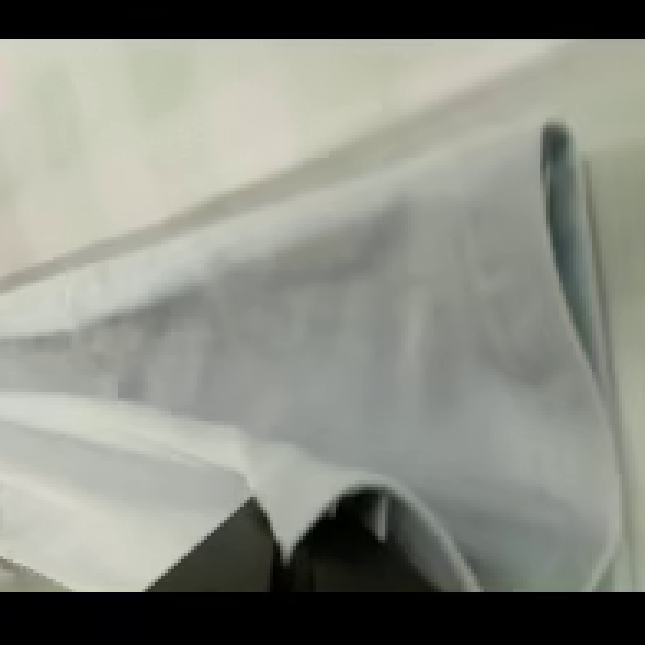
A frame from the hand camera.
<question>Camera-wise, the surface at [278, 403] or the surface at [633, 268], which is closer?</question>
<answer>The surface at [633, 268], it seems.</answer>
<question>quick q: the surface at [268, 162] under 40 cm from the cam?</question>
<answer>Yes.</answer>
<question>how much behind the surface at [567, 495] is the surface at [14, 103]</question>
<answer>Roughly 14.8 cm.</answer>
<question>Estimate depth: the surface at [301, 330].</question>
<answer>24.4 cm or so.</answer>
